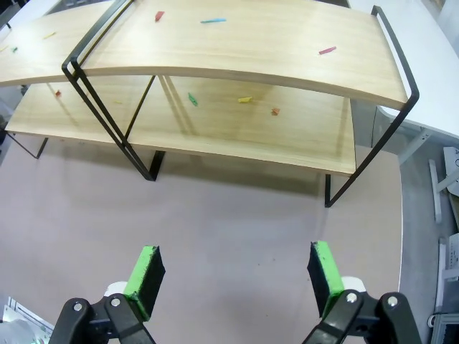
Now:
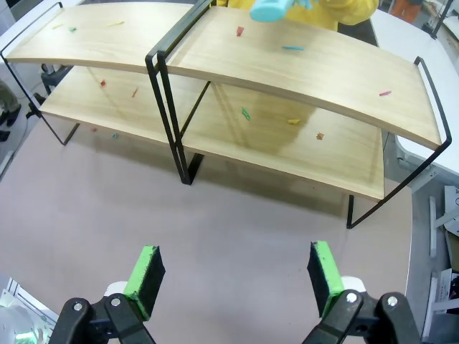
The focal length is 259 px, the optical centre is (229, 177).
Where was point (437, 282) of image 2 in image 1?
[445, 248]
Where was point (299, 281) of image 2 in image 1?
[276, 270]
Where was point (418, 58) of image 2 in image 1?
[375, 7]
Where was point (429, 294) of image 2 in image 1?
[438, 262]
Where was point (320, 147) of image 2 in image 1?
[277, 124]
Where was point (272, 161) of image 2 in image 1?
[222, 147]
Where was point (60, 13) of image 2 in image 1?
[7, 34]
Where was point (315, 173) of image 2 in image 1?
[271, 154]
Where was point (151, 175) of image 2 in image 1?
[117, 177]
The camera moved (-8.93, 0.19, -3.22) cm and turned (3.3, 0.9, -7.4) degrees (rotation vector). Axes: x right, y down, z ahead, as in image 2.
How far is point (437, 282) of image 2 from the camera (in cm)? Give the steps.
In image 1: (445, 248)
Lens distortion: too large to triangulate
Estimated depth ≈ 125.8 cm
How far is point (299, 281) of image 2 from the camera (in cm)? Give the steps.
In image 1: (276, 270)
Lens distortion: too large to triangulate
Estimated depth ≈ 50.8 cm
